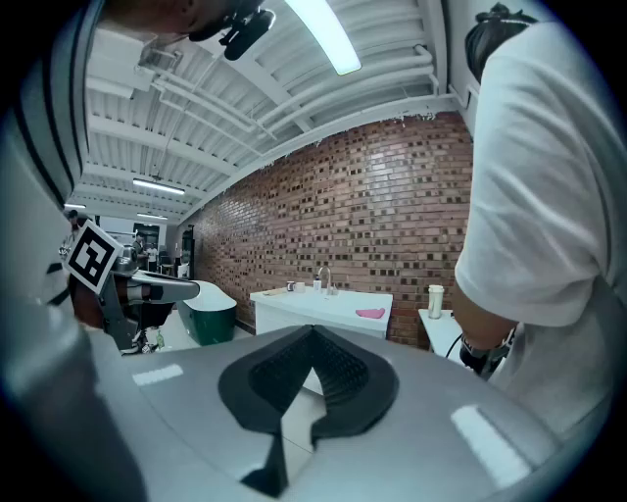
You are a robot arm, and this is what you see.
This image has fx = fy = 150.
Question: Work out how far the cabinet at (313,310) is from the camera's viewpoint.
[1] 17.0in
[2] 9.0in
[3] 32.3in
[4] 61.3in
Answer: [3] 32.3in

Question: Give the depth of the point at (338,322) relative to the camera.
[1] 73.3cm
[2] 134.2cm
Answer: [1] 73.3cm

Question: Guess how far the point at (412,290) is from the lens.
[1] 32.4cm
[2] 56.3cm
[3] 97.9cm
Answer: [3] 97.9cm

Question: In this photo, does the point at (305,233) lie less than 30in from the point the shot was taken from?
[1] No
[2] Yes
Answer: [1] No

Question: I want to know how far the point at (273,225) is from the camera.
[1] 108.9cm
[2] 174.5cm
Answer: [2] 174.5cm

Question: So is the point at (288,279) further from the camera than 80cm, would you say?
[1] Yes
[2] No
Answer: [1] Yes

